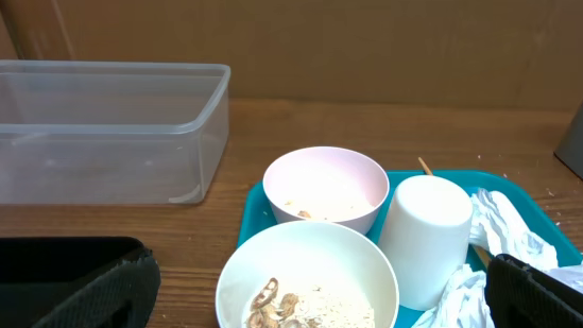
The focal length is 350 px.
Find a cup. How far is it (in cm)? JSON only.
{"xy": [423, 244], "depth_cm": 23.8}
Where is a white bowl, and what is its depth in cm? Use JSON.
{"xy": [305, 252], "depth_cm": 27.6}
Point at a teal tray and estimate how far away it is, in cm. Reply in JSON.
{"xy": [473, 180], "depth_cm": 39.9}
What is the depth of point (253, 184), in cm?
40.1
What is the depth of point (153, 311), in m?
0.259
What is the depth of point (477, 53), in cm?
57.4
